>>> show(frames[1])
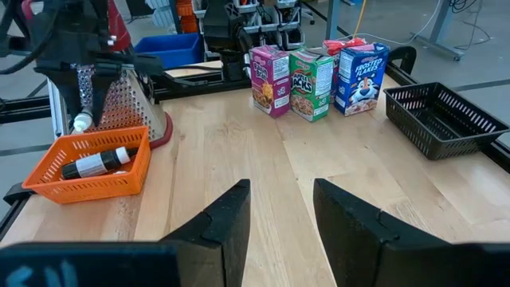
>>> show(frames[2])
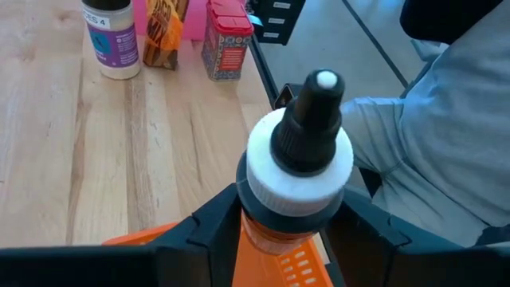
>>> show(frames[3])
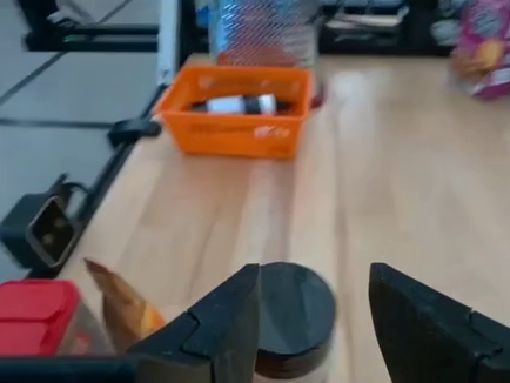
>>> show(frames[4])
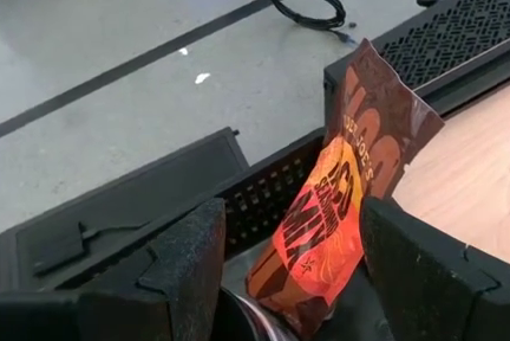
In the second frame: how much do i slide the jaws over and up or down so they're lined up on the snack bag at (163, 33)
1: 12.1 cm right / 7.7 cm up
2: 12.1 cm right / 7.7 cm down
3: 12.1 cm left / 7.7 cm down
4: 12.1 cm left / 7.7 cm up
4: 12.1 cm left / 7.7 cm up
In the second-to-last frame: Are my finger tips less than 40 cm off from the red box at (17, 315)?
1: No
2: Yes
2: Yes
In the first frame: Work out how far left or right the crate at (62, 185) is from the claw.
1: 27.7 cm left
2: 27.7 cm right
1: 27.7 cm left
